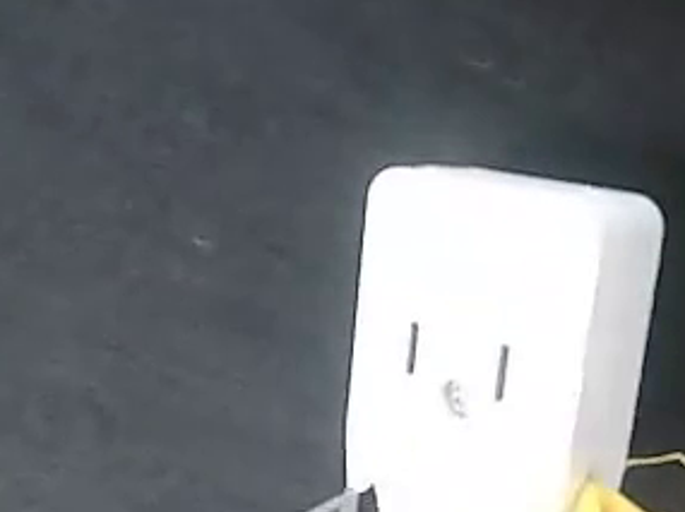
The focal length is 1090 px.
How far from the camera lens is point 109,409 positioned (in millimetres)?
170

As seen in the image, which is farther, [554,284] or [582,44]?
[582,44]

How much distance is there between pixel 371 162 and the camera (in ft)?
0.50

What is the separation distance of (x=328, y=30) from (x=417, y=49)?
0.01 m

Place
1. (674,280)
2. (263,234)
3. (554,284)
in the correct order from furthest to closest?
(263,234) → (674,280) → (554,284)

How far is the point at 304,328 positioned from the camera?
157mm

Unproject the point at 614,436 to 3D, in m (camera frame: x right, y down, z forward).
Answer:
(0.030, 0.020, 0.118)

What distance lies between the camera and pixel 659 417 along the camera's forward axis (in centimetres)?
13.7

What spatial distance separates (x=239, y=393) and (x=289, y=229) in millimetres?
25

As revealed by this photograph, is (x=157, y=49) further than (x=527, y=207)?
Yes

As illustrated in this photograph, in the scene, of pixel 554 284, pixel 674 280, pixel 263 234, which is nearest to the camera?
pixel 554 284

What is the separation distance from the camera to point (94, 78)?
170 millimetres

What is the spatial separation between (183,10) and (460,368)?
0.249 ft

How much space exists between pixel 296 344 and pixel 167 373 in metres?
0.02

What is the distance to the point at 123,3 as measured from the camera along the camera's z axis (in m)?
0.17

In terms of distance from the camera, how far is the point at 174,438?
16.6 cm

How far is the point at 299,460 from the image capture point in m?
0.16

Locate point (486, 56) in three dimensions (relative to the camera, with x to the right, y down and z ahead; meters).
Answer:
(0.019, -0.026, 0.145)

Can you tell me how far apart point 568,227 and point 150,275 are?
0.256 ft

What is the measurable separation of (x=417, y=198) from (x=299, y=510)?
61mm

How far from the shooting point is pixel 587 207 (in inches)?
4.26

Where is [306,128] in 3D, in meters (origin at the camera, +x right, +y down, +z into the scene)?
(-0.005, -0.018, 0.156)

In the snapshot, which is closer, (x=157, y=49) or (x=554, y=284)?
(x=554, y=284)
